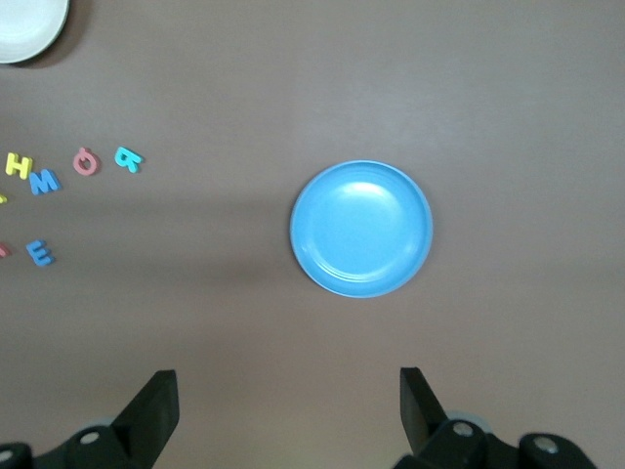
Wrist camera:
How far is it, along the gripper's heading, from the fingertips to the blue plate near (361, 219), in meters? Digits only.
0.389
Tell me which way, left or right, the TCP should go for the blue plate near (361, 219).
right
